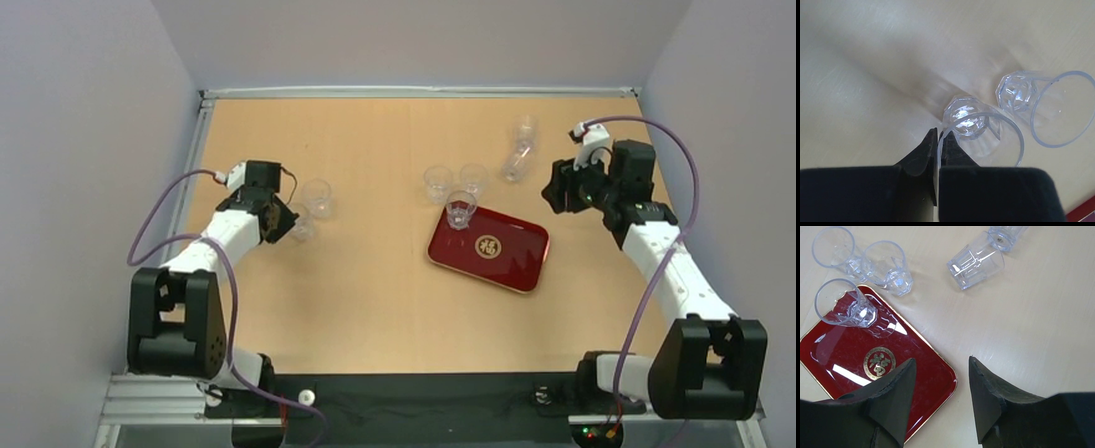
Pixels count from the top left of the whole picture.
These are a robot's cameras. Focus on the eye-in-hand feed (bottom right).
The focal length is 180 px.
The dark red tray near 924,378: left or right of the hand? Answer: Left, as far as I can tell.
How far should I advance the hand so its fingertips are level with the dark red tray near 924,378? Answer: Roughly 56 millimeters.
